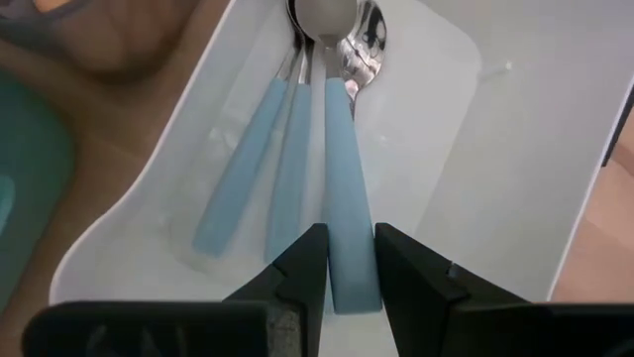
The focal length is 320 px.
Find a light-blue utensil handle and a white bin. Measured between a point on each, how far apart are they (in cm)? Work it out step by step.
Light-blue utensil handle: at (219, 222), depth ≈ 15.2 cm
White bin: at (485, 134), depth ≈ 16.6 cm
Offset in the image plane ≈ 14.1 cm
Depth offset = 16.6 - 15.2 = 1.4 cm
Distance = √(offset in the image plane² + depth offset²) = √(14.1² + 1.4²) = 14.2 cm
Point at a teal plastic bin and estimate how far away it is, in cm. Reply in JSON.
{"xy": [36, 143], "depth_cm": 13.5}
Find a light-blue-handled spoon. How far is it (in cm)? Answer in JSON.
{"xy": [347, 31], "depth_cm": 15.2}
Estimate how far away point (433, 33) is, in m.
0.18
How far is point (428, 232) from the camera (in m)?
0.17
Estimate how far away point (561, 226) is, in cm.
11.8
